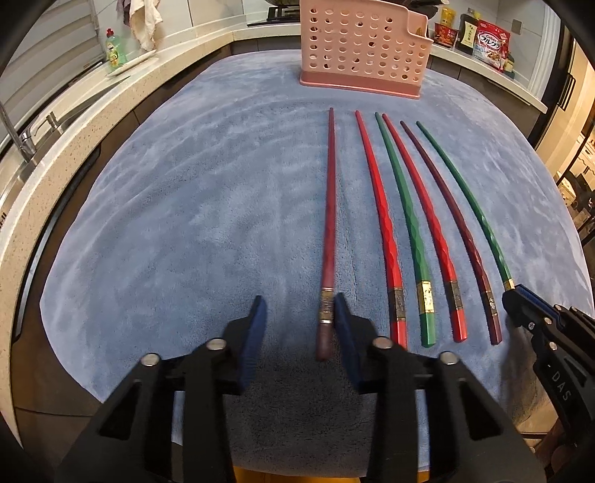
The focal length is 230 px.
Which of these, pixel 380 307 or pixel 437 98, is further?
pixel 437 98

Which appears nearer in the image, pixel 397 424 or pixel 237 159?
pixel 397 424

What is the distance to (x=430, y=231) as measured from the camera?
0.15m

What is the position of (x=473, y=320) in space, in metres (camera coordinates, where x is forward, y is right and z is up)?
(0.112, 0.116, -0.053)

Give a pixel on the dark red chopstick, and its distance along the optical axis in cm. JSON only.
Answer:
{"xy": [329, 223], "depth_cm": 15.0}

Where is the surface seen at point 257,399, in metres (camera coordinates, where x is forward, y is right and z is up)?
(0.098, -0.021, -0.083)

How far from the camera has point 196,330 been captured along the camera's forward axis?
0.381 ft

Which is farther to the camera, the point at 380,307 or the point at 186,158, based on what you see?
the point at 186,158

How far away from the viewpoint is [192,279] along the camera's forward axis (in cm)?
13.2

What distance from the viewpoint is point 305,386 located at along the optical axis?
0.333ft

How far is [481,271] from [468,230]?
0.114 feet

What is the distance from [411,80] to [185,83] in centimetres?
46.0

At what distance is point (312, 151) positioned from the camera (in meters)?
0.19

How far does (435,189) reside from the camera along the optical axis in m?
0.17

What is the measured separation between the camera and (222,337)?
0.08 metres

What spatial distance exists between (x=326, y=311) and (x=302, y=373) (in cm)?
3.7

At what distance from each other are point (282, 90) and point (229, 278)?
261 mm

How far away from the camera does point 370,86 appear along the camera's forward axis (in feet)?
0.86
